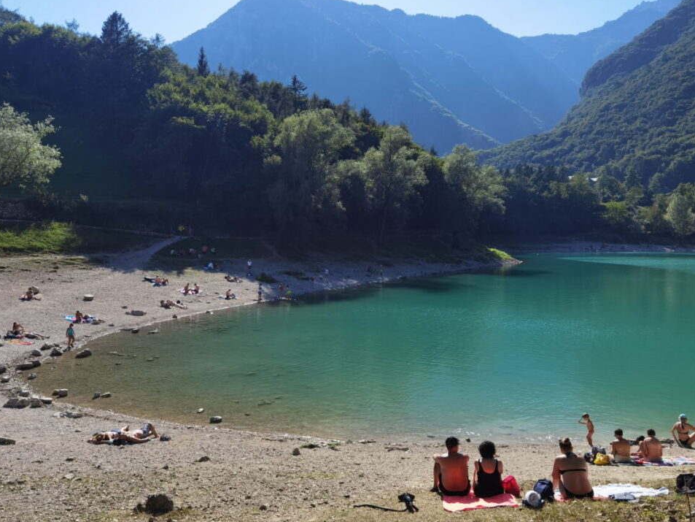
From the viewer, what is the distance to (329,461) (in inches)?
672

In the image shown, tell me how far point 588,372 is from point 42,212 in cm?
6189

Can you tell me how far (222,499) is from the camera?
509 inches

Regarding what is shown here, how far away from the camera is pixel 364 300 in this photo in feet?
193

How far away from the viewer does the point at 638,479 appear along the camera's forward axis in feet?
46.7

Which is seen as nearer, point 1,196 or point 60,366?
point 60,366

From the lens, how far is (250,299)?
55.7 metres

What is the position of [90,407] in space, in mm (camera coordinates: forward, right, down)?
(23461, -11246, 6384)

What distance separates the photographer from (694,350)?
121ft

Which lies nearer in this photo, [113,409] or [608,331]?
[113,409]

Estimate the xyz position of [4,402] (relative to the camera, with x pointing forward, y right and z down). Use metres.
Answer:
(22.74, -14.59, 6.01)

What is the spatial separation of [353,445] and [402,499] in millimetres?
8203

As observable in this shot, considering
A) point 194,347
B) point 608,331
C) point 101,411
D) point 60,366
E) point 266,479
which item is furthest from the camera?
point 608,331

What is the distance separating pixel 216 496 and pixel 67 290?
3963 centimetres

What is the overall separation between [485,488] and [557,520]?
85.9 inches

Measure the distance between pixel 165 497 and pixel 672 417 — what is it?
22357mm

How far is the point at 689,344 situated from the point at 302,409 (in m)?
30.4

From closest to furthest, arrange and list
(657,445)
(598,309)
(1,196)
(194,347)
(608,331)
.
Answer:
(657,445) → (194,347) → (608,331) → (598,309) → (1,196)

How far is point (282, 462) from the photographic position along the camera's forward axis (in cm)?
1685

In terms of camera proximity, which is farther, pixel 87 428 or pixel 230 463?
pixel 87 428

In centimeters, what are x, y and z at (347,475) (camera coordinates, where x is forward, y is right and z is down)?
(1535, 0, 612)

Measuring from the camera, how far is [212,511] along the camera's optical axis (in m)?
12.1

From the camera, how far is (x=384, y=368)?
3229 cm
